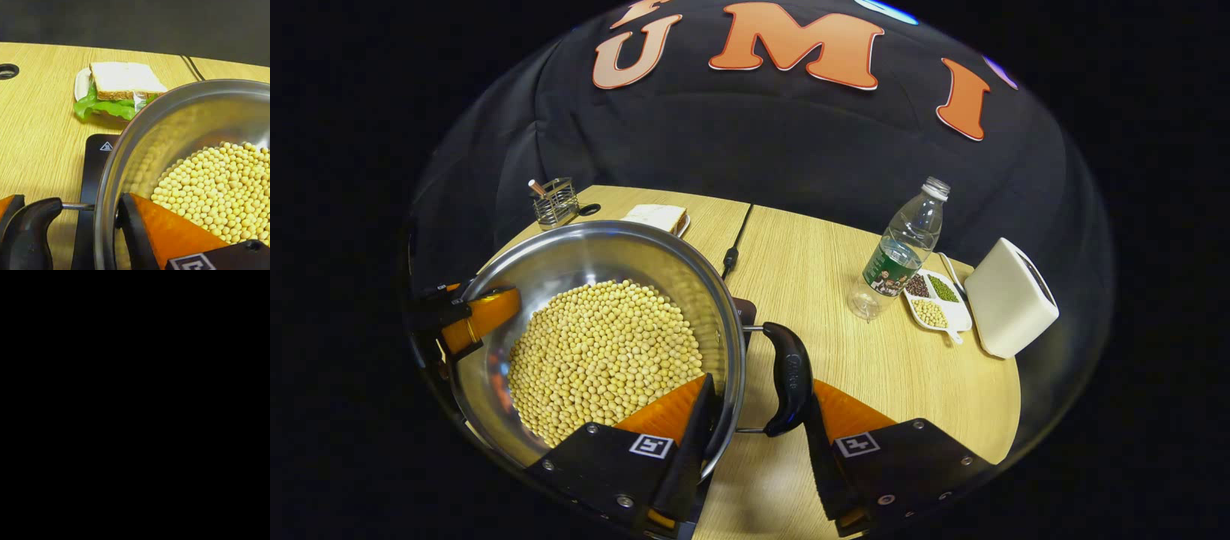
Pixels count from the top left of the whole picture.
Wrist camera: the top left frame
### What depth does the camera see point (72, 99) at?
Roughly 36.1 cm

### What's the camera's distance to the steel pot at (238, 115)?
Roughly 21.7 cm

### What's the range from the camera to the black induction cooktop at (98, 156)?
Roughly 21.0 cm

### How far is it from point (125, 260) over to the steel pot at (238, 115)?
Roughly 16.6 cm

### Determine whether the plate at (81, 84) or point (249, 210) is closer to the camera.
Point (249, 210)

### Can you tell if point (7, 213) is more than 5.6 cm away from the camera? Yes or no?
Yes

